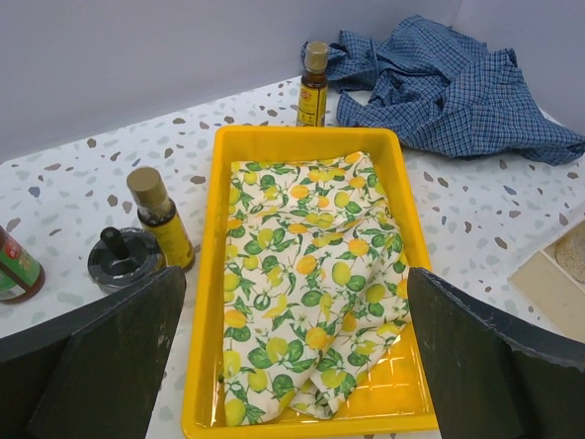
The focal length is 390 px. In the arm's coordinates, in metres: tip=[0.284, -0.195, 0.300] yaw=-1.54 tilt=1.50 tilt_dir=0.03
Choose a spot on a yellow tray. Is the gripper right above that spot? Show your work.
Yellow tray: pixel (392, 402)
Where the gripper would land: (287, 415)
Error right in the picture ≈ 0.105 m
Error up in the picture ≈ 0.014 m
Picture right, in the arm's axes = (cos(yaw), sin(yaw)) = (cos(-1.54), sin(-1.54)) = (0.031, -1.000)
Picture up, in the arm's axes = (-sin(yaw), cos(yaw)) = (1.000, 0.031)
Move = error right × picture right + error up × picture up = 0.105 × (0.031, -1.000) + 0.014 × (1.000, 0.031) = (0.017, -0.105) m
Goal = tip + move = (0.284, -0.195) + (0.017, -0.105) = (0.301, -0.300) m
Distance to move = √(0.017² + (-0.105)²) = 0.106 m
Lined up (within 0.02 m)? 0.106 ≥ 0.02, so no
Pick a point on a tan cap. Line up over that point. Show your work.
Tan cap: pixel (144, 182)
Where the gripper would land: (287, 415)
Error right in the picture ≈ -0.134 m
Error up in the picture ≈ 0.158 m
Picture right, in the arm's axes = (cos(yaw), sin(yaw)) = (cos(-1.54), sin(-1.54)) = (0.031, -1.000)
Picture up, in the arm's axes = (-sin(yaw), cos(yaw)) = (1.000, 0.031)
Move = error right × picture right + error up × picture up = -0.134 × (0.031, -1.000) + 0.158 × (1.000, 0.031) = (0.154, 0.139) m
Goal = tip + move = (0.284, -0.195) + (0.154, 0.139) = (0.438, -0.056) m
Distance to move = √(0.154² + 0.139²) = 0.207 m
Lined up before moving (within 0.02 m)? 0.207 ≥ 0.02, so no
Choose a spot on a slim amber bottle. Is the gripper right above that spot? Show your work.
Slim amber bottle: pixel (313, 91)
Where the gripper would land: (287, 415)
Error right in the picture ≈ 0.020 m
Error up in the picture ≈ 0.375 m
Picture right, in the arm's axes = (cos(yaw), sin(yaw)) = (cos(-1.54), sin(-1.54)) = (0.031, -1.000)
Picture up, in the arm's axes = (-sin(yaw), cos(yaw)) = (1.000, 0.031)
Move = error right × picture right + error up × picture up = 0.020 × (0.031, -1.000) + 0.375 × (1.000, 0.031) = (0.376, -0.008) m
Goal = tip + move = (0.284, -0.195) + (0.376, -0.008) = (0.660, -0.203) m
Distance to move = √(0.376² + (-0.008)²) = 0.376 m
Lined up (within 0.02 m)? 0.376 ≥ 0.02, so no
